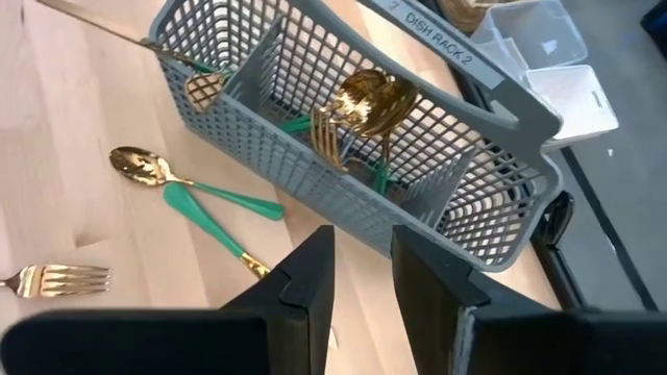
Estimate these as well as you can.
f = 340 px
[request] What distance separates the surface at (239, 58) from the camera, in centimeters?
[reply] Somewhere near 34.7 centimeters.
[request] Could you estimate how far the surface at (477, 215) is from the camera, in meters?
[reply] 0.331 meters or so.
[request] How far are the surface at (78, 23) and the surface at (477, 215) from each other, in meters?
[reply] About 0.473 meters apart.
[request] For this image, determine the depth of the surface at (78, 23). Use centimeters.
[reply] Around 36.6 centimeters.
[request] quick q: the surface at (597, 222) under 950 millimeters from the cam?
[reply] no
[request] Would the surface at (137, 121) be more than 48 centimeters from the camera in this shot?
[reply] no
